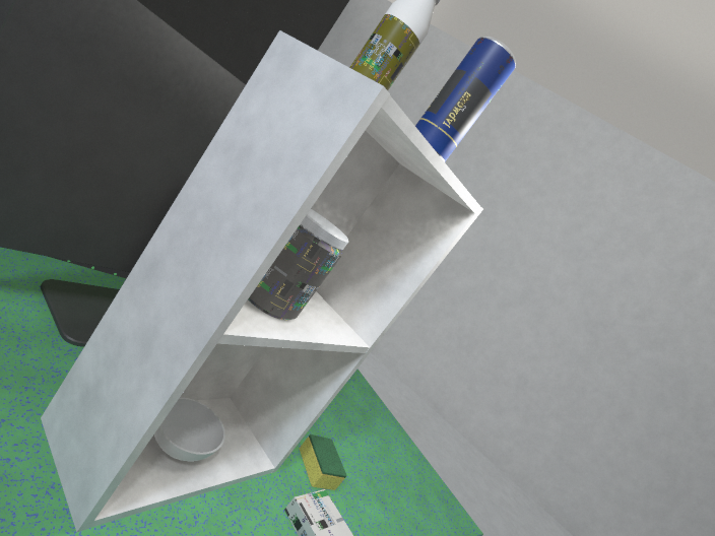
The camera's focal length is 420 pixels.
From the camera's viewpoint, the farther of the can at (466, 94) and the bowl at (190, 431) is the bowl.
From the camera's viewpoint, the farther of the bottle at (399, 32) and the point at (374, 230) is the point at (374, 230).
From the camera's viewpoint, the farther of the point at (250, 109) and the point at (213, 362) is the point at (213, 362).
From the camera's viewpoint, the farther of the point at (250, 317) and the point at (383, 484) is the point at (383, 484).
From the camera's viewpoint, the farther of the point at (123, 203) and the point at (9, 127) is the point at (123, 203).
